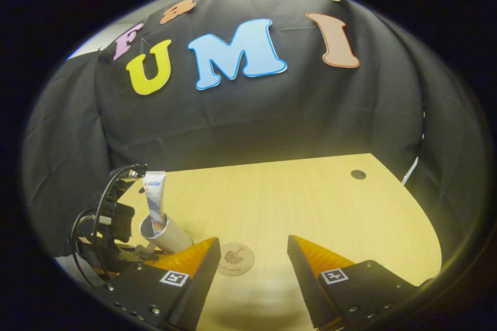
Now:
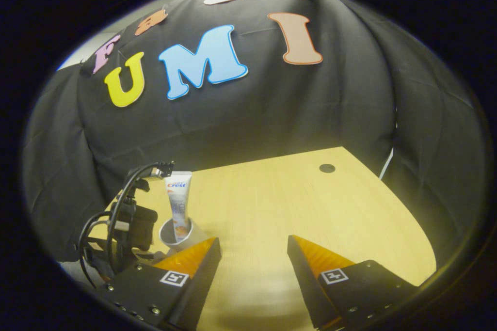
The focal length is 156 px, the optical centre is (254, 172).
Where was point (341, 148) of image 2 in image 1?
[369, 154]
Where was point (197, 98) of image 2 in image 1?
[229, 90]
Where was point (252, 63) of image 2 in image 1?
[290, 60]
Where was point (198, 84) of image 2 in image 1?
[231, 76]
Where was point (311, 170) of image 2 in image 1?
[339, 174]
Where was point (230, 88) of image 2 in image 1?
[265, 83]
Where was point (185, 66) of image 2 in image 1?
[218, 56]
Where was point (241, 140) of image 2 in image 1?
[272, 138]
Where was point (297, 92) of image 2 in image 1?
[334, 94]
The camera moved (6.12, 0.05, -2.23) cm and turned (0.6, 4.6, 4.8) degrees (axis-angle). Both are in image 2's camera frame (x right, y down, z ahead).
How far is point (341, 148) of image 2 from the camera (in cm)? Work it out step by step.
In image 1: (369, 154)
Lens distortion: too large to triangulate
Depth by eye ≈ 58.4 cm
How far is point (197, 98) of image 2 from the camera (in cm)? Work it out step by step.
In image 1: (229, 90)
Lens distortion: too large to triangulate
Depth by eye ≈ 51.8 cm
